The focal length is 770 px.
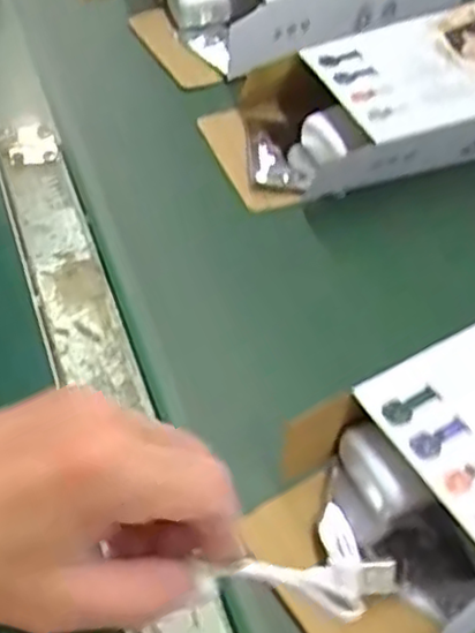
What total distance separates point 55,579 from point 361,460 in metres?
0.183

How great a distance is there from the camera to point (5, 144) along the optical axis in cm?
47.9

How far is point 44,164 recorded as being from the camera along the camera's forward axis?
484 millimetres

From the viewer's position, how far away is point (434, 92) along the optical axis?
0.501 m

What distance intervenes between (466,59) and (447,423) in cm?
27.9

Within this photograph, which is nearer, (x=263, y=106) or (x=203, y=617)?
(x=203, y=617)

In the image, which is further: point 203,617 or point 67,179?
point 67,179

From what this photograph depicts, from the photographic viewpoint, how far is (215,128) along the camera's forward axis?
53.0 centimetres

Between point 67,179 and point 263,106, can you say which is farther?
point 263,106

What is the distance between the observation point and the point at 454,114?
19.36 inches

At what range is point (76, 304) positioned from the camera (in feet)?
1.383

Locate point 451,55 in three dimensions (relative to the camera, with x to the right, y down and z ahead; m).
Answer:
(0.138, -0.169, 0.520)

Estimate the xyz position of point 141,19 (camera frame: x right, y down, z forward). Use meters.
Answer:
(-0.073, -0.223, 0.580)

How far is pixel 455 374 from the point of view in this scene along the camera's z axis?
1.206 feet

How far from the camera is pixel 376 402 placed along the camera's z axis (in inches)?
13.91

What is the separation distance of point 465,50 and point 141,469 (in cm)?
41.1

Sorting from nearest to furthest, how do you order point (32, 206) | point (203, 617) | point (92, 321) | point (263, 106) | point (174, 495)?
point (174, 495) < point (203, 617) < point (92, 321) < point (32, 206) < point (263, 106)

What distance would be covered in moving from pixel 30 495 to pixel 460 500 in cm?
19.3

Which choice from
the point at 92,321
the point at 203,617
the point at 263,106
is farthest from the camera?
the point at 263,106

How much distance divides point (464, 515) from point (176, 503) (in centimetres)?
15.0

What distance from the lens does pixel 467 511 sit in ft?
1.075

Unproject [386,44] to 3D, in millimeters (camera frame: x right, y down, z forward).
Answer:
(97, -179, 525)

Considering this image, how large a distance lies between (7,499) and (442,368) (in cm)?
22.5
